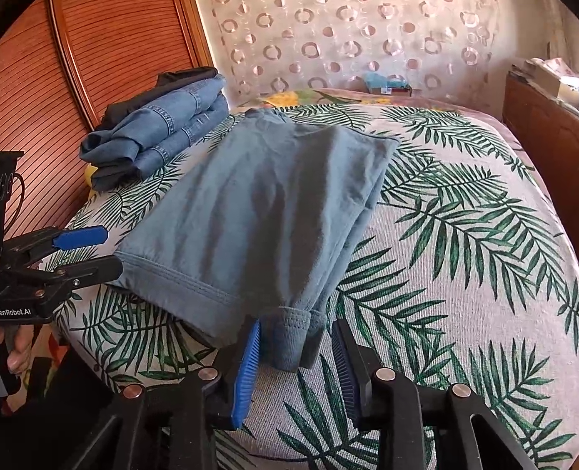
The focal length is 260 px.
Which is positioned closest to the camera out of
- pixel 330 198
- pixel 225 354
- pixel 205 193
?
pixel 225 354

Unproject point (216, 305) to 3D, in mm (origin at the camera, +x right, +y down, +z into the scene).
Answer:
(-45, 42, 151)

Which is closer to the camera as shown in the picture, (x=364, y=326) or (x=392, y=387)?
(x=392, y=387)

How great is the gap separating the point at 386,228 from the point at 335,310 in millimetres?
77

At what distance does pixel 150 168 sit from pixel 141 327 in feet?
0.846

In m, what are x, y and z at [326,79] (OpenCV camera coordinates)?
(0.282, -1.257, 1.800)

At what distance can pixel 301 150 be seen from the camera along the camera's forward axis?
25.7 cm

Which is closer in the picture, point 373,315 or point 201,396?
point 201,396

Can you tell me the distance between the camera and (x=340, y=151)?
23.7 centimetres

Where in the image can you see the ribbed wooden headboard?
[103,52]

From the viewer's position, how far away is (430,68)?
141.6cm

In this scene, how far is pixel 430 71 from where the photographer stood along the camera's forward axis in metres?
1.431

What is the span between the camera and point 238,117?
18.13 inches

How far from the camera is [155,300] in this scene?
160 millimetres

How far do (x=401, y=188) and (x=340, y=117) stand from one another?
204mm

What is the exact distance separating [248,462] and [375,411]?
0.084 metres

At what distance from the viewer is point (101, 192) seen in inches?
14.55

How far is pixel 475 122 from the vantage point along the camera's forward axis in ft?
1.061
